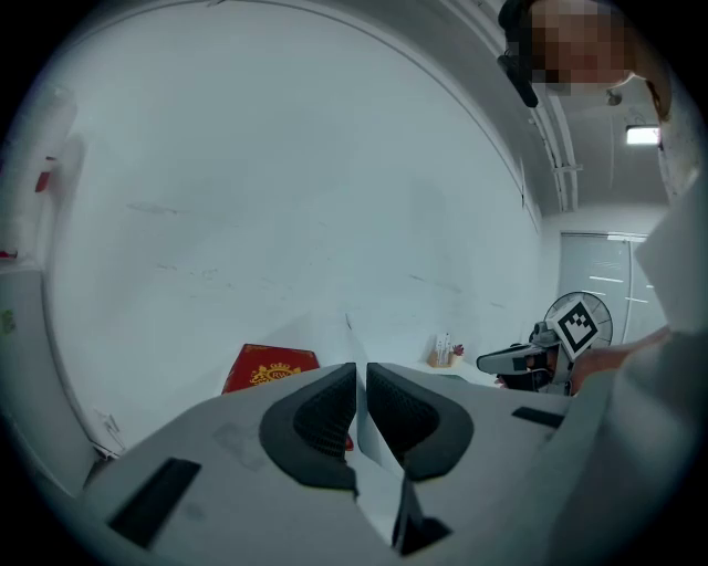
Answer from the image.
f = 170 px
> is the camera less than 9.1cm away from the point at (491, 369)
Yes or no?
No
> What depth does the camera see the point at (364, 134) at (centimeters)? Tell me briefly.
The point at (364, 134) sits about 39.7cm away.
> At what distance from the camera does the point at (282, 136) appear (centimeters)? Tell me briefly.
It's roughly 30.9cm from the lens.
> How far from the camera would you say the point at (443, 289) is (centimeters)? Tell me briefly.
Roughly 60.2cm.
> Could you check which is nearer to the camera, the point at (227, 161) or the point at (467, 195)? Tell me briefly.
The point at (227, 161) is nearer.
